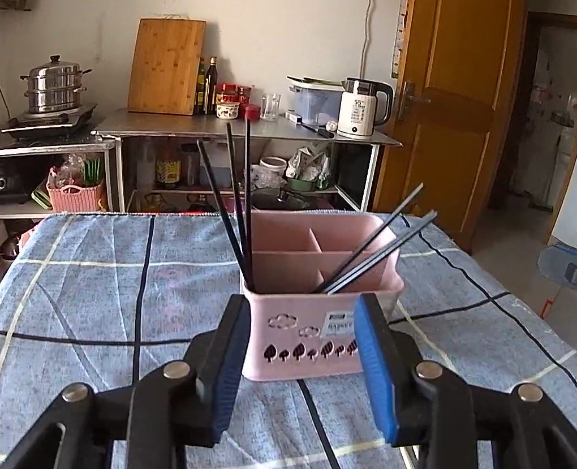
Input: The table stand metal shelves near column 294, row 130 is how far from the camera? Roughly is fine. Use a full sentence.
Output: The distance between the lens and the table stand metal shelves near column 294, row 130 is 135 centimetres.
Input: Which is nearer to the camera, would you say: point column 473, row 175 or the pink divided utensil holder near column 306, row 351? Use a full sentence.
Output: Between point column 473, row 175 and the pink divided utensil holder near column 306, row 351, the lens is nearest to the pink divided utensil holder near column 306, row 351.
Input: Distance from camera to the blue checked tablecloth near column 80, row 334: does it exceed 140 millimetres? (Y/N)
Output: Y.
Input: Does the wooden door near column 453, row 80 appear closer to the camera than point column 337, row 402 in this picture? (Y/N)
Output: N.
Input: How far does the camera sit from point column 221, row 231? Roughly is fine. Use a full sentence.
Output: Point column 221, row 231 appears at a camera distance of 57 centimetres.
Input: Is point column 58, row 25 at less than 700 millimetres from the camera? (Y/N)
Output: N.
